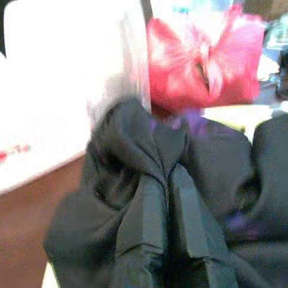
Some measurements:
the spot at [248, 62] or the spot at [103, 259] farther away:
The spot at [248, 62]
camera-to-red bag at [203, 66] distance:
33.9 centimeters
additional distance the spot at [27, 124] beyond the spot at [197, 217]:
21.4 centimeters
dist the red bag at [203, 66] to the spot at [27, 124]:
23.9 centimeters
the spot at [11, 189] observed depth:
30.3 centimeters
